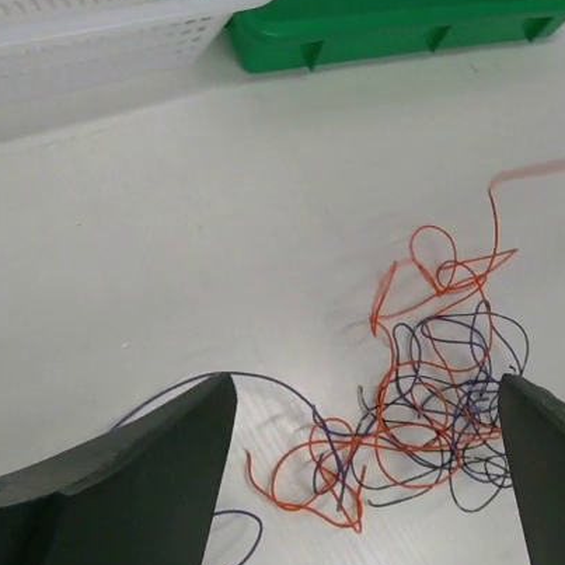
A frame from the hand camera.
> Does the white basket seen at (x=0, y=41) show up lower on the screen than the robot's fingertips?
no
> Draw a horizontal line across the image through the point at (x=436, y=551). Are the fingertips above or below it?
above
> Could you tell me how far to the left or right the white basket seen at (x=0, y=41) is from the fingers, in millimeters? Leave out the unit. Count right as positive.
-161
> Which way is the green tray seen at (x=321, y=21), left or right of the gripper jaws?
left
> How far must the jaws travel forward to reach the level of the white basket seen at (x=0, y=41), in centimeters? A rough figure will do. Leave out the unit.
18
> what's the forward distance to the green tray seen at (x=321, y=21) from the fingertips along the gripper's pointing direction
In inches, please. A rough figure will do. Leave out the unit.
13
